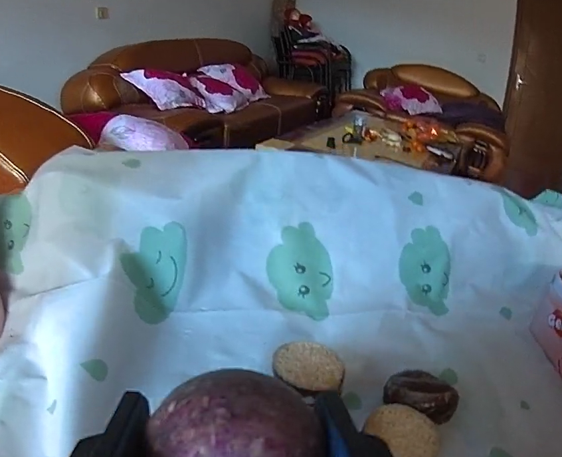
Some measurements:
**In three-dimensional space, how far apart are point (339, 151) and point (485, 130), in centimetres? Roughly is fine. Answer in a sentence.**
In the real scene, point (339, 151) and point (485, 130) are separated by 208 centimetres, point to point.

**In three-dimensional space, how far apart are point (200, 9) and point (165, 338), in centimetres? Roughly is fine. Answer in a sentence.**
In the real scene, point (200, 9) and point (165, 338) are separated by 363 centimetres, point to point.

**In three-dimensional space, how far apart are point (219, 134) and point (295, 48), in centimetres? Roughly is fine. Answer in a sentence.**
In the real scene, point (219, 134) and point (295, 48) are separated by 219 centimetres, point to point.

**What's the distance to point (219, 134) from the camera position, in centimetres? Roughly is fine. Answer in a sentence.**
The depth of point (219, 134) is 222 centimetres.

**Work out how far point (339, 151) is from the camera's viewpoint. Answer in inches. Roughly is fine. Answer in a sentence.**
Looking through the camera, point (339, 151) is about 68 inches away.

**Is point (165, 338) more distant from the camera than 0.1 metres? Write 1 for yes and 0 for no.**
1

